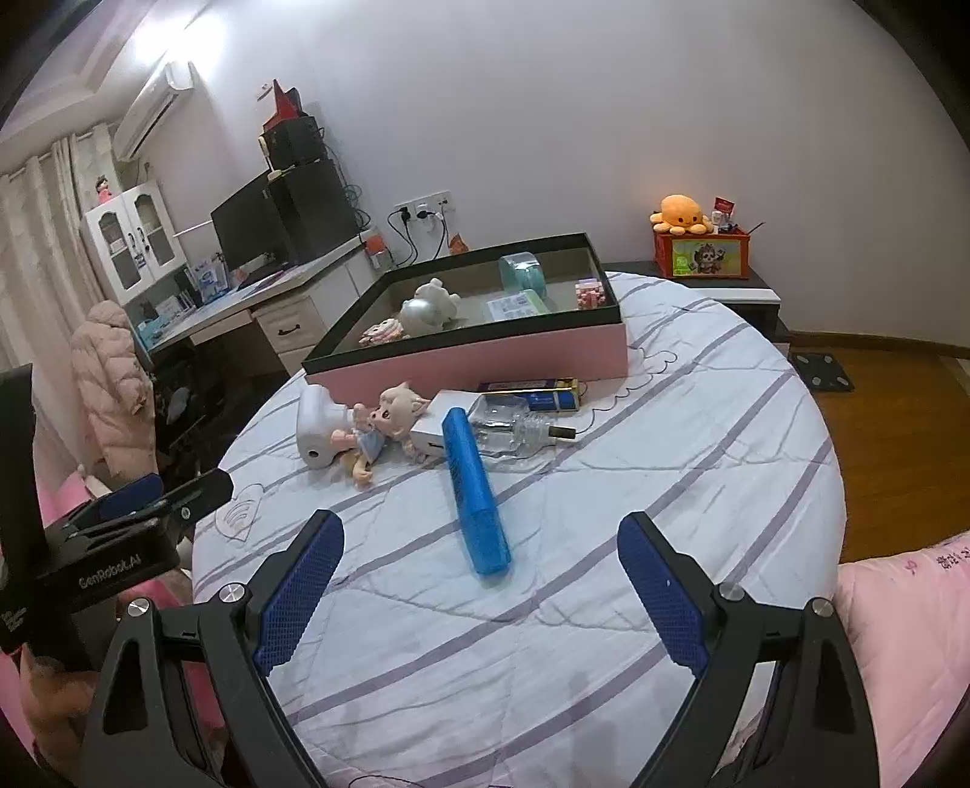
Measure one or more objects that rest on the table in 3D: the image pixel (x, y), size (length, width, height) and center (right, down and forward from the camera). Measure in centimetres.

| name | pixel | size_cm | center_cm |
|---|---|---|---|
| blue battery pack | [486, 543] | [9.6, 2.1, 3.3] | [-0.7, 5.4, 20.6] |

